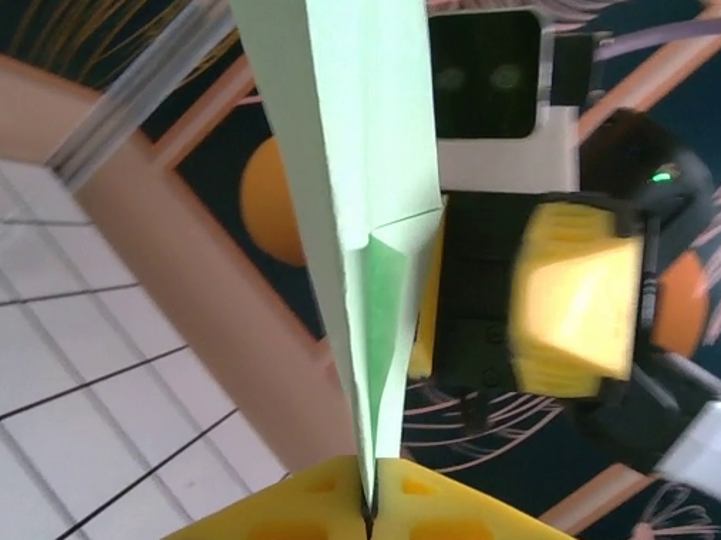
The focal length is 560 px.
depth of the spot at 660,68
64.9cm
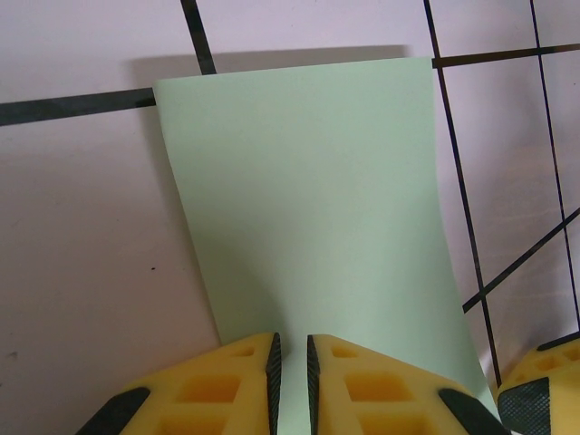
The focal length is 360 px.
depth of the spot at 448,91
14.5cm
